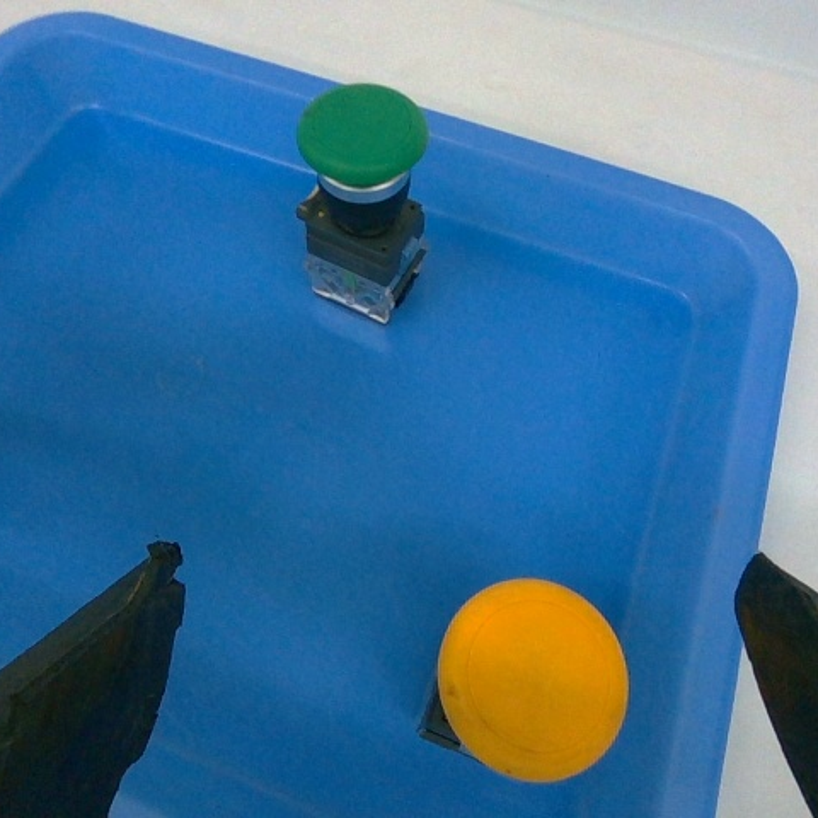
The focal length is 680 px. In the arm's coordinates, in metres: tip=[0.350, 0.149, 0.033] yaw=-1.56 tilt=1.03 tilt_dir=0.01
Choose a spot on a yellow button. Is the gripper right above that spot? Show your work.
Yellow button: pixel (529, 680)
Going straight down, the gripper lands at: (440, 644)
Gap right in the picture ≈ 0.018 m
Gap up in the picture ≈ -0.007 m
Picture right, in the arm's axes = (cos(yaw), sin(yaw)) = (cos(-1.56), sin(-1.56)) = (0.011, -1.000)
Picture up, in the arm's axes = (-sin(yaw), cos(yaw)) = (1.000, 0.011)
Move = gap right × picture right + gap up × picture up = 0.018 × (0.011, -1.000) + (-0.007) × (1.000, 0.011) = (-0.007, -0.018) m
New position = tip + move = (0.350, 0.149) + (-0.007, -0.018) = (0.343, 0.131) m
Distance to move = √((-0.007)² + (-0.018)²) = 0.019 m
Lined up (within 0.02 m)? 0.019 < 0.02, so yes
